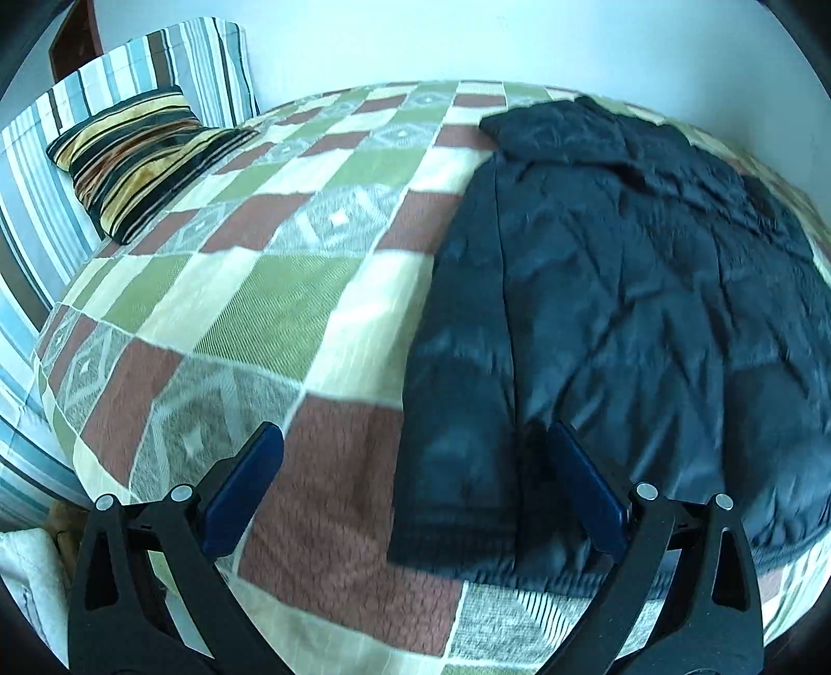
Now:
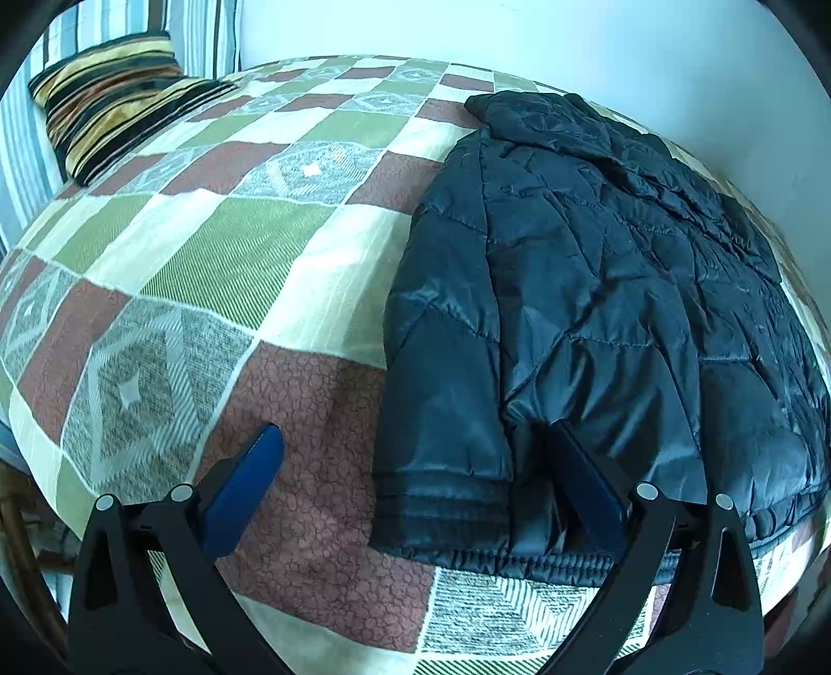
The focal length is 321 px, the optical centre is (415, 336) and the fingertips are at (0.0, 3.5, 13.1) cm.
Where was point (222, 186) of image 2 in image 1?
[257, 242]
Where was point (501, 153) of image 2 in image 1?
[516, 178]
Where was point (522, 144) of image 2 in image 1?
[537, 162]
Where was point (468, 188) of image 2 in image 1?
[483, 224]
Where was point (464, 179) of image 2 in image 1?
[479, 216]
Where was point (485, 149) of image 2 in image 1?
[500, 176]
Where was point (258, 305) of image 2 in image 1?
[302, 358]
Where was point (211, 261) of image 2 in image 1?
[255, 319]
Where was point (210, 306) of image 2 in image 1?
[258, 362]
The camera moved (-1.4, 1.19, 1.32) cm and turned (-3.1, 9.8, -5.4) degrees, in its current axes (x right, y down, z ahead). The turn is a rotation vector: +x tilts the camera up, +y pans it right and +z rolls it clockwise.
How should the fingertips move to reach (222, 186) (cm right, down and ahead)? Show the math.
In image 1: (257, 242)
Lens distortion: too large to triangulate
Depth ~ 20.7 cm
Right of the camera ~ -15.8 cm
Down from the camera ~ -12.3 cm
From the fingertips = (right, down, depth) - fingertips = (-15.8, -12.3, 20.7) - (0.0, 3.5, 13.1) = (-15.8, -15.8, 7.6) cm
If I closed now, would that point be between the fingertips? no
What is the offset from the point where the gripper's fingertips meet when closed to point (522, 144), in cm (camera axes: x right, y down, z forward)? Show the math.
In image 1: (537, 162)
Lens distortion: too large to triangulate
Depth ~ 23.5 cm
Right of the camera ~ 9.5 cm
Down from the camera ~ -17.0 cm
From the fingertips = (right, down, depth) - fingertips = (9.5, -17.0, 23.5) - (0.0, 3.5, 13.1) = (9.5, -20.5, 10.4) cm
If I closed now, would that point be between the fingertips? no
